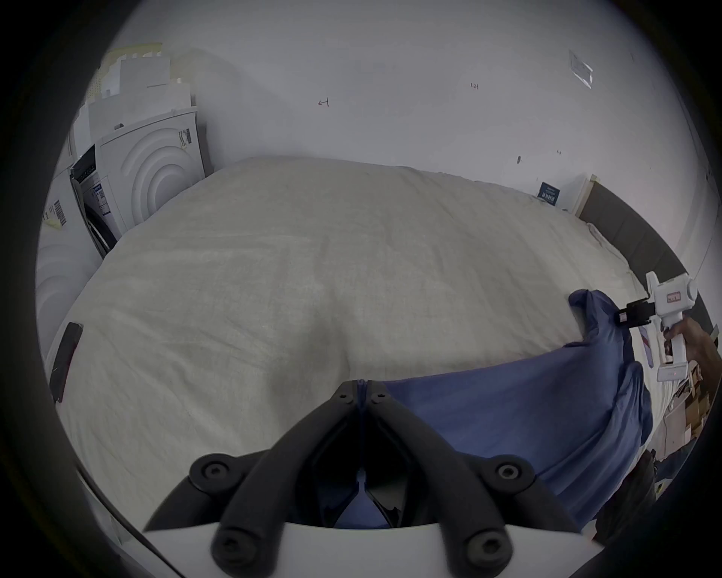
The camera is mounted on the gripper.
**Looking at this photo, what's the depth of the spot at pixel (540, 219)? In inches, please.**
23.1 inches

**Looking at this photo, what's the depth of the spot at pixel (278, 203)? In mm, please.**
431 millimeters

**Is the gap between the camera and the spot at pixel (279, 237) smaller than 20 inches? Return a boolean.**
true

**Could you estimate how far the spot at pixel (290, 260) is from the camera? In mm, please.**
301 millimeters

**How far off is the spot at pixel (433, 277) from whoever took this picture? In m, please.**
0.304 meters

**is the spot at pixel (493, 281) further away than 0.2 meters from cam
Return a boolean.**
true

